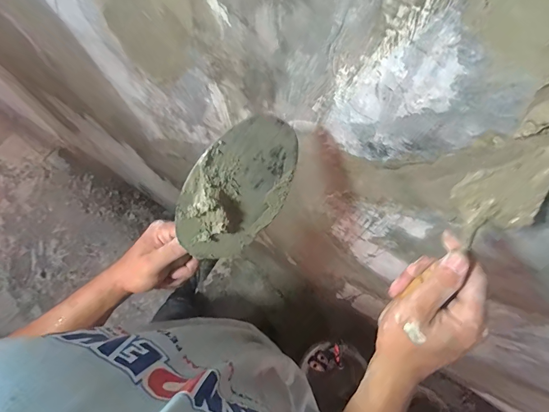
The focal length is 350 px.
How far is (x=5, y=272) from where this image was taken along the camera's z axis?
80.04 inches

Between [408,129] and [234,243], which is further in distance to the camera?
[234,243]

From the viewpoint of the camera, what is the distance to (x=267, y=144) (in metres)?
0.349

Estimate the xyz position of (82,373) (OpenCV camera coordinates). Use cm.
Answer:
(-13.5, 11.8, 25.6)

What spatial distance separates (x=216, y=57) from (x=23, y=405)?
36.1 centimetres

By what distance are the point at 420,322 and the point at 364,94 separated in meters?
0.203

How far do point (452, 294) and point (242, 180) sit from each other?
219 mm

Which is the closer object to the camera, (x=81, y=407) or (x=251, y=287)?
(x=81, y=407)

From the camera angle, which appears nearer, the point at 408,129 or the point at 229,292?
the point at 408,129

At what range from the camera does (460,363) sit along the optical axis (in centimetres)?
121.3

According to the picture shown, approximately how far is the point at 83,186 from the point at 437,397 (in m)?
2.096

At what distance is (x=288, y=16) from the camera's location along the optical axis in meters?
0.275

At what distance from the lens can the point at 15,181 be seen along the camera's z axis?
7.347 ft

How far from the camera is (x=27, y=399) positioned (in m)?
0.220

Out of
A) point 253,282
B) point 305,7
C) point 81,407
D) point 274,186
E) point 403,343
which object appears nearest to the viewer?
point 81,407

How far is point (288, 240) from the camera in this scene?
1215 millimetres

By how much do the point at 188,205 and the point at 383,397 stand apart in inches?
10.12

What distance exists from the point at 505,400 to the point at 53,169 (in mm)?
2524

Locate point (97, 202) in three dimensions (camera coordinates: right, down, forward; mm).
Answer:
(-1040, -23, 2141)

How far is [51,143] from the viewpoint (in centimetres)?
221.5

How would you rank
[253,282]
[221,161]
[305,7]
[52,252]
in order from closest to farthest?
[305,7] < [221,161] < [253,282] < [52,252]

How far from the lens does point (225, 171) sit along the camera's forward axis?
348mm

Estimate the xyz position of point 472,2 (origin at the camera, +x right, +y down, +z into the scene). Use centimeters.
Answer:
(10.9, -11.2, 19.0)
